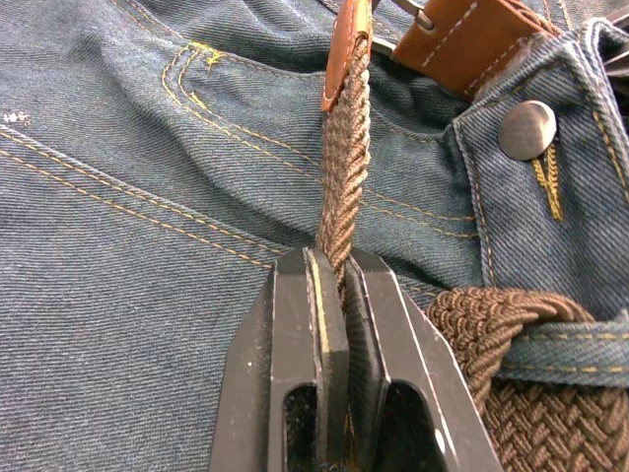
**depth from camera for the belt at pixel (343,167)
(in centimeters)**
It's about 8.5 cm away.

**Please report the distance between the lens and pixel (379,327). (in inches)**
Looks like 2.5 in.

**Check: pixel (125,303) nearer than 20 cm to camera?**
yep

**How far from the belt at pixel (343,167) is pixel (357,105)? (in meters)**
0.014 m

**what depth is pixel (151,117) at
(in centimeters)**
Maybe 13.2 cm.

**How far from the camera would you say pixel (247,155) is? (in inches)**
It's 4.9 in away.

